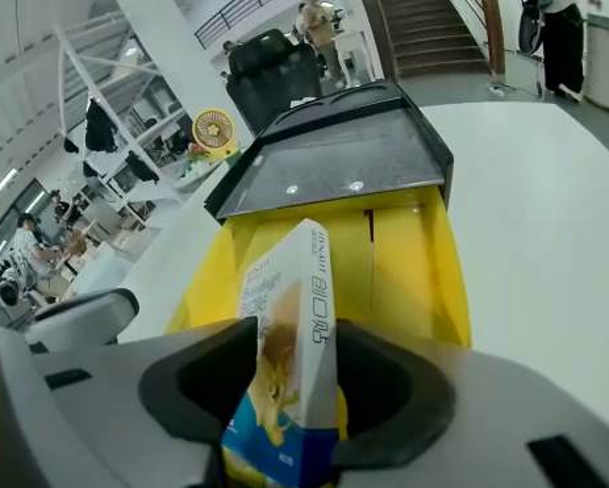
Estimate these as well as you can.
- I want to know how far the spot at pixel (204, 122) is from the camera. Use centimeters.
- 28.8 centimetres
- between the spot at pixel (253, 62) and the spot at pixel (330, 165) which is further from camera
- the spot at pixel (253, 62)
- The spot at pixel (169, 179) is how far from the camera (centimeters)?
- 111.8 centimetres
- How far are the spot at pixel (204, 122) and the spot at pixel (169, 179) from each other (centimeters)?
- 112.1 centimetres
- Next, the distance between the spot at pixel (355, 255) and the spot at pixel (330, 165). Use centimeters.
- 8.4 centimetres
